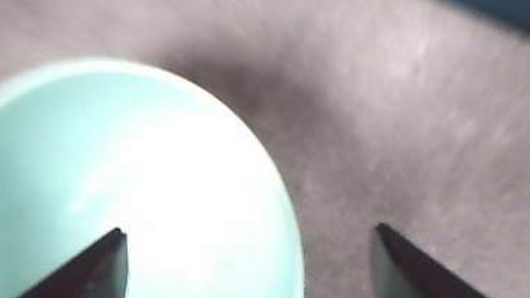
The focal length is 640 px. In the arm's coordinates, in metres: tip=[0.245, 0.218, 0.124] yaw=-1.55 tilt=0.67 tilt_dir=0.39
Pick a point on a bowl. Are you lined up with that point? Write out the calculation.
Bowl: at (83, 148)
Spot straight below the gripper: (301, 251)
Offset right in the image ~ -0.079 m
Offset up in the image ~ 0.035 m
Image right, in the arm's axes = (cos(yaw), sin(yaw)) = (cos(-1.55), sin(-1.55)) = (0.021, -1.000)
Image up, in the arm's axes = (-sin(yaw), cos(yaw)) = (1.000, 0.021)
Move = offset right * image right + offset up * image up = -0.079 * (0.021, -1.000) + 0.035 * (1.000, 0.021) = (0.033, 0.080) m
New position = tip + move = (0.245, 0.218) + (0.033, 0.080) = (0.278, 0.298) m
Distance to move = sqrt(0.033**2 + 0.080**2) = 0.087 m
Lined up (within 0.02 m)? 0.087 >= 0.02, so no
